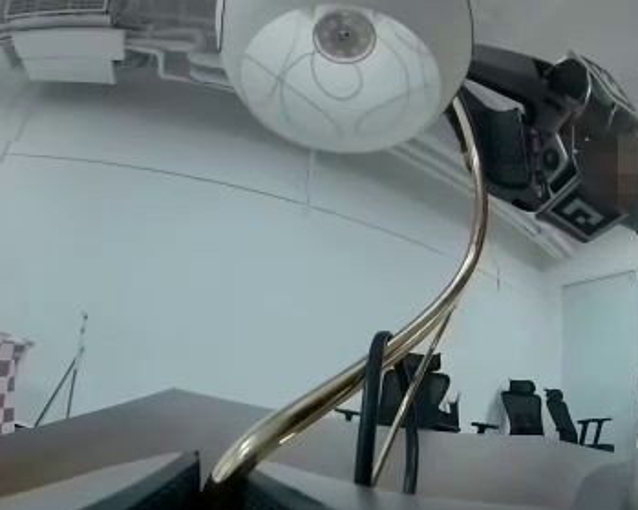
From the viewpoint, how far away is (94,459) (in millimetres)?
147

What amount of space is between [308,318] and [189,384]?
0.93 meters

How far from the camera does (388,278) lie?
2347mm

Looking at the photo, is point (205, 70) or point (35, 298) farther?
point (205, 70)

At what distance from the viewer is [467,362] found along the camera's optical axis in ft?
8.24

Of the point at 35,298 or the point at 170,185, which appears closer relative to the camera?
the point at 35,298

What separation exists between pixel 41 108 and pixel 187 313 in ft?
7.32

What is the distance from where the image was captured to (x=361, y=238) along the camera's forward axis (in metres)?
2.34

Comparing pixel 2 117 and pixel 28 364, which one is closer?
pixel 28 364

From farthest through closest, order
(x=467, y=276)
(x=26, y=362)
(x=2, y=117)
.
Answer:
1. (x=2, y=117)
2. (x=26, y=362)
3. (x=467, y=276)

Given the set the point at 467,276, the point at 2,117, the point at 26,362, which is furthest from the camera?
the point at 2,117

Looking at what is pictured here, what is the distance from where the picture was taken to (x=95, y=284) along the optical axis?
1351 millimetres

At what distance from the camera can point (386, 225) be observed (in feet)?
8.22

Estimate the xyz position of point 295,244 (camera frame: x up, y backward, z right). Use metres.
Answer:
(0.082, -2.060, -0.169)

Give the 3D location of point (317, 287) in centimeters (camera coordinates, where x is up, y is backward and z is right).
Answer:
(-23.5, -203.4, -0.9)

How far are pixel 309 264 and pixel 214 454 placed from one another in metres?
1.82

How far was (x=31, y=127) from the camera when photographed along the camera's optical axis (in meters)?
1.42

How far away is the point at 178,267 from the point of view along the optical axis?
64.28 inches

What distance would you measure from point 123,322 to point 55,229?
33.25 inches

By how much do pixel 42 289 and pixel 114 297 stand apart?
1.697ft

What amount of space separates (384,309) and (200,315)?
1.42 meters

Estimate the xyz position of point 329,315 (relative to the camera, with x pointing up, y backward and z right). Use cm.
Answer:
(-43.0, -201.6, 8.9)

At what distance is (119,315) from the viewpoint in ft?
4.49
